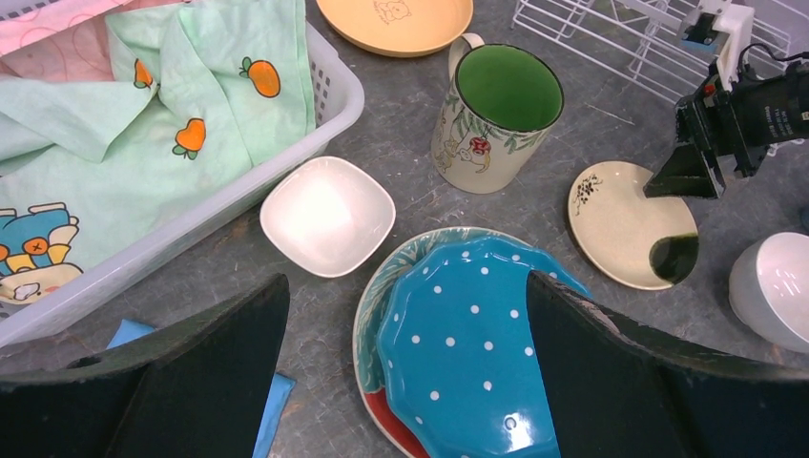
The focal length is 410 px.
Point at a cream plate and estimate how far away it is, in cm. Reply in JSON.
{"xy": [632, 229], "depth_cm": 45.3}
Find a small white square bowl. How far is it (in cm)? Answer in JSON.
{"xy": [327, 215], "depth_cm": 38.6}
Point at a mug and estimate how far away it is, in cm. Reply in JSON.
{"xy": [504, 100], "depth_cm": 42.4}
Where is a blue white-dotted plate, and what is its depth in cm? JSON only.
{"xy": [467, 400], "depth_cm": 33.0}
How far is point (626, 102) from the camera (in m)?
0.536
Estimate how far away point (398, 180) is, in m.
0.434
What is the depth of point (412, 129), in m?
0.464
